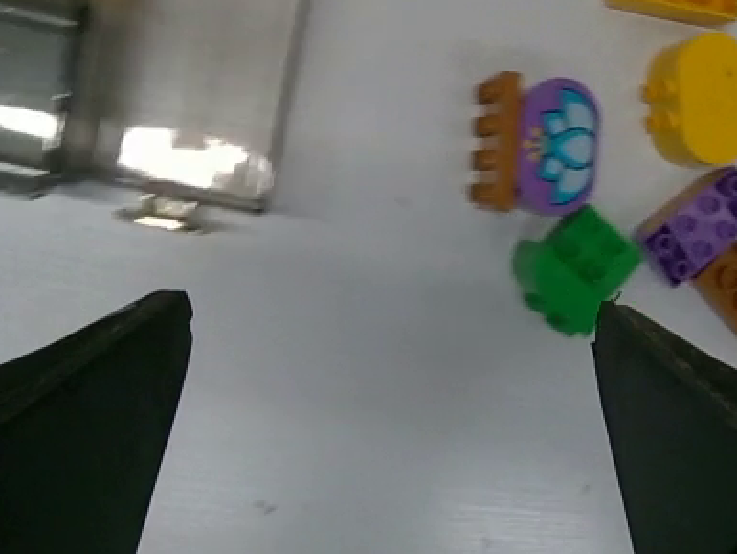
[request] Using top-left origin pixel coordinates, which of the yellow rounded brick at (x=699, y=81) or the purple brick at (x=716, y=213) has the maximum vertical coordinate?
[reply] the purple brick
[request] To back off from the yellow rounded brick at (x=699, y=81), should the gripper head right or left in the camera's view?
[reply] left
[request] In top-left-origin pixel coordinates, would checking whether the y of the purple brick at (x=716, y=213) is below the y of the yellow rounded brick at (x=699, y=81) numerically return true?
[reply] no
